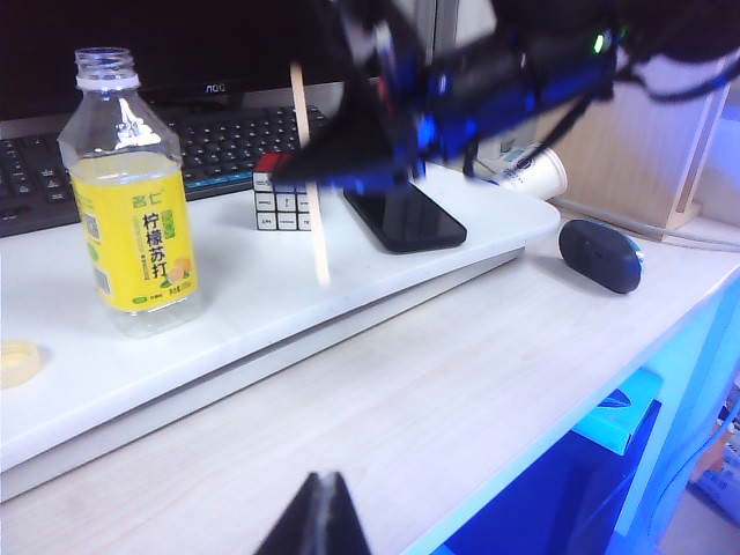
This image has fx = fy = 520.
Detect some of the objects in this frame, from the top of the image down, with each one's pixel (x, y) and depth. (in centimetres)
black computer monitor: [180, 49]; 58.3 cm
black keyboard: [220, 149]; 60.0 cm
yellow labeled plastic bottle: [123, 163]; 29.3 cm
rubik's cube: [278, 207]; 48.5 cm
black smartphone: [404, 219]; 50.6 cm
black computer mouse: [600, 252]; 52.6 cm
yellow bottle cap: [20, 359]; 30.7 cm

